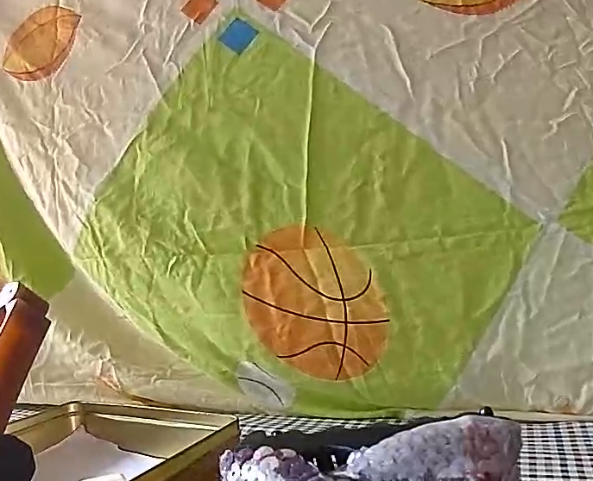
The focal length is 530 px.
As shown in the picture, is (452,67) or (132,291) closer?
(452,67)

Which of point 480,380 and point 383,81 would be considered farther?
point 383,81

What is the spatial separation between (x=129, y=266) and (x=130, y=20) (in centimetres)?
31.8

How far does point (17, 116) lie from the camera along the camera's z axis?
65.6cm

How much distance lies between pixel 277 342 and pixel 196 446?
0.222 metres

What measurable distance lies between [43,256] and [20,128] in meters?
0.182

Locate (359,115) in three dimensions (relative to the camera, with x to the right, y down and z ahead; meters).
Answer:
(0.062, -0.133, 0.544)

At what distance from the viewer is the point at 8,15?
684 millimetres

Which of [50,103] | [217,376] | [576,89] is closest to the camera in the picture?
[576,89]

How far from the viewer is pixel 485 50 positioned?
51.8cm

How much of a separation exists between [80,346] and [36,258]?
0.136 meters

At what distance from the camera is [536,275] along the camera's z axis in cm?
48.8

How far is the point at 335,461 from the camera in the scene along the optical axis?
109mm

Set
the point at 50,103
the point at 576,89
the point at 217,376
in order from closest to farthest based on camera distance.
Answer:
the point at 576,89
the point at 217,376
the point at 50,103

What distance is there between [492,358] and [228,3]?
502 millimetres

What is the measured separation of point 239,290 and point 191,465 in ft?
0.839

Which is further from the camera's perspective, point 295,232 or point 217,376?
point 217,376

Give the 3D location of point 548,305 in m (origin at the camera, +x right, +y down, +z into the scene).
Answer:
(0.248, 0.057, 0.482)

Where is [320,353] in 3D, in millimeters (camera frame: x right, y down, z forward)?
(25, 116, 537)

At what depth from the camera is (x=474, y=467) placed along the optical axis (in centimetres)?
9.6

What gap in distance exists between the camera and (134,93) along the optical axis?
2.006 feet

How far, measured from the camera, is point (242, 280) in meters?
0.563

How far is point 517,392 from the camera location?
48.9 cm
